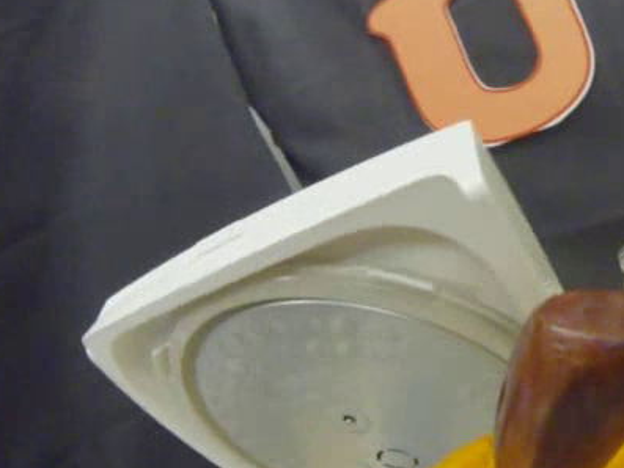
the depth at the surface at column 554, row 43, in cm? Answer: 53.4 centimetres.
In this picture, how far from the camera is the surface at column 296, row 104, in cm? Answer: 75.9 centimetres.
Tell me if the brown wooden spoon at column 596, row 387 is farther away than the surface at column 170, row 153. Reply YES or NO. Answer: NO.
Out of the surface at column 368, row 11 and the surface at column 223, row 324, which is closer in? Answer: The surface at column 223, row 324.
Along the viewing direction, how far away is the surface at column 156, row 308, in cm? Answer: 20.5 centimetres.
